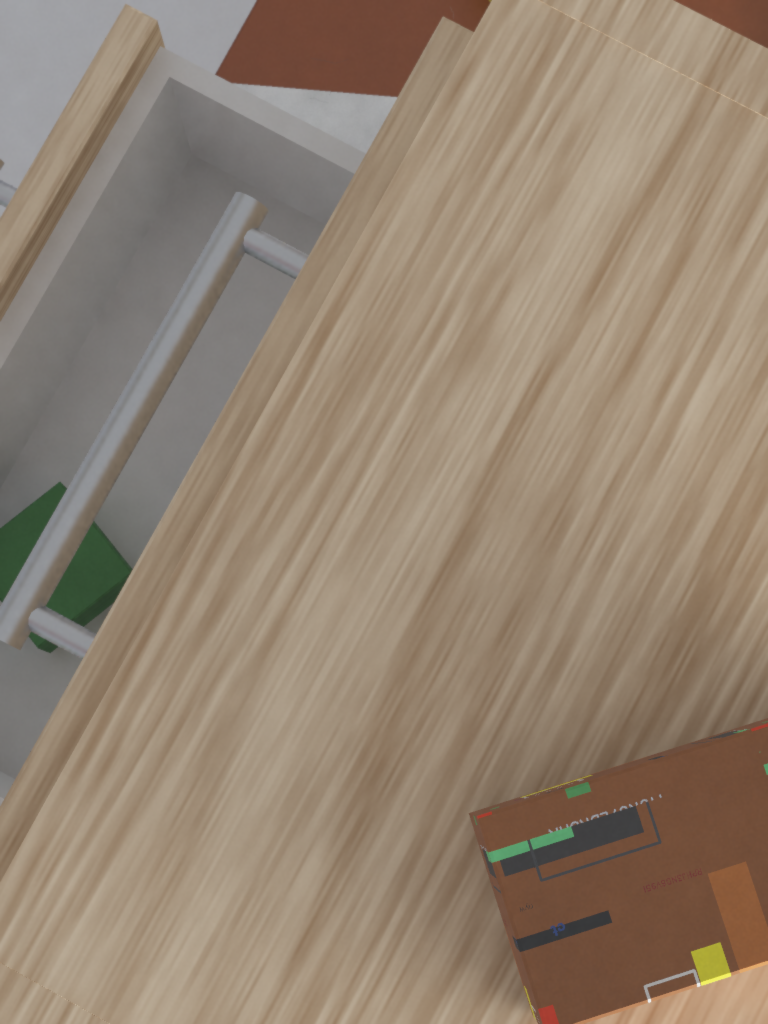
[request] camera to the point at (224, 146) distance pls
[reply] It's about 71.1 cm away.
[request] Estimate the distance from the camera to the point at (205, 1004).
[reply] 46.4 cm from the camera.
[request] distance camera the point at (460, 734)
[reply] Roughly 47.3 cm.
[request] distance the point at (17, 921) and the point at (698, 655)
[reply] Around 17.5 cm.
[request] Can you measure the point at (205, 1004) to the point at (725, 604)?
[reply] 15.7 cm
